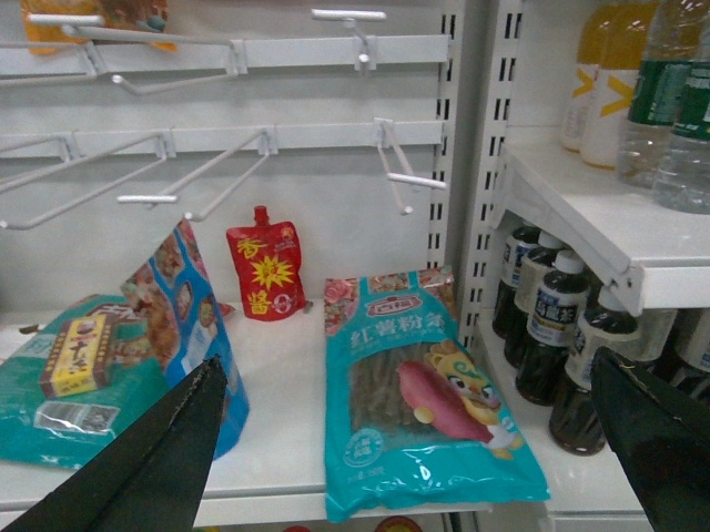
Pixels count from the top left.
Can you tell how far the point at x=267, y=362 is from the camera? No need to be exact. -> It's roughly 59 centimeters from the lens.
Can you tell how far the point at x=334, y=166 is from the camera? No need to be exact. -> It's roughly 62 centimeters from the lens.
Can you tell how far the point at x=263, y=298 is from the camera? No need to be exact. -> It's roughly 66 centimeters from the lens.
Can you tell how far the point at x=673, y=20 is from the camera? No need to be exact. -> It's roughly 38 centimeters from the lens.
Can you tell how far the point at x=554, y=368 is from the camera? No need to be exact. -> It's roughly 55 centimeters from the lens.
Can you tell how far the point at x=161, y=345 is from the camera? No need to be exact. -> It's roughly 37 centimeters from the lens.
